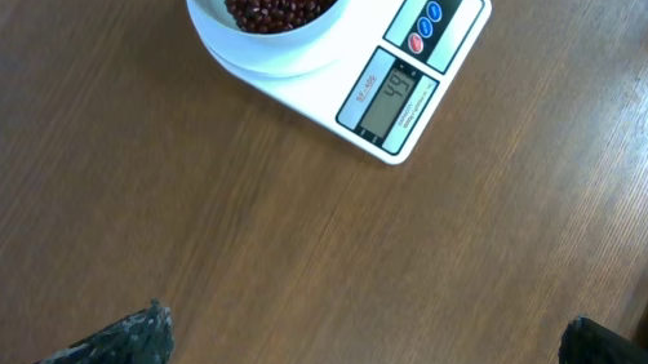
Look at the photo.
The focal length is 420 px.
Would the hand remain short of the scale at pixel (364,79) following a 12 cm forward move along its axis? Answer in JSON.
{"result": true}
